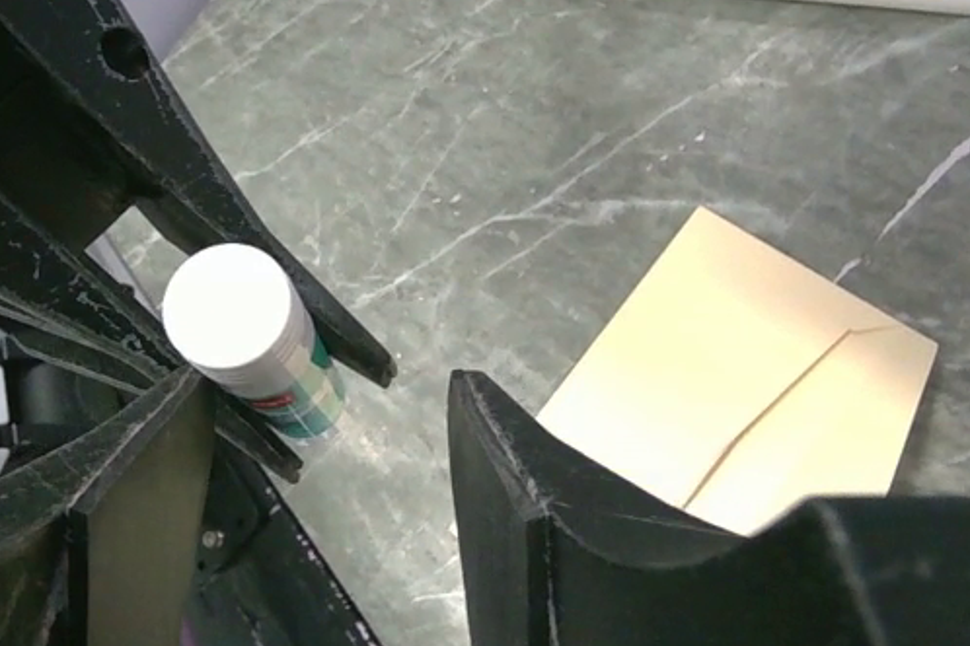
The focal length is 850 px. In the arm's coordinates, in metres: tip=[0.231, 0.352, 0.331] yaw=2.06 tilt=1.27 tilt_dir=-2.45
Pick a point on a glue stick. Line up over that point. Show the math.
Glue stick: at (238, 325)
Where the gripper would land: (333, 384)
Gap right in the image ≈ 0.004 m
Gap up in the image ≈ 0.003 m
Image right, in the arm's axes = (cos(yaw), sin(yaw)) = (cos(2.06), sin(2.06)) = (-0.470, 0.883)
Image up, in the arm's axes = (-sin(yaw), cos(yaw)) = (-0.883, -0.470)
Move = gap right × image right + gap up × image up = 0.004 × (-0.470, 0.883) + 0.003 × (-0.883, -0.470) = (-0.005, 0.002) m
Goal = tip + move = (0.231, 0.352) + (-0.005, 0.002) = (0.226, 0.354) m
Distance to move = √((-0.005)² + 0.002²) = 0.005 m
Lined up before moving (within 0.02 m)? 0.005 < 0.02, so yes
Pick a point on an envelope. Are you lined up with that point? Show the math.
Envelope: at (737, 394)
Where the gripper would land: (333, 384)
Gap right in the image ≈ 0.018 m
Gap up in the image ≈ 0.051 m
Image right, in the arm's axes = (cos(yaw), sin(yaw)) = (cos(2.06), sin(2.06)) = (-0.470, 0.883)
Image up, in the arm's axes = (-sin(yaw), cos(yaw)) = (-0.883, -0.470)
Move = gap right × image right + gap up × image up = 0.018 × (-0.470, 0.883) + 0.051 × (-0.883, -0.470) = (-0.053, -0.008) m
Goal = tip + move = (0.231, 0.352) + (-0.053, -0.008) = (0.178, 0.344) m
Distance to move = √((-0.053)² + (-0.008)²) = 0.054 m
Lined up (within 0.02 m)? 0.054 ≥ 0.02, so no
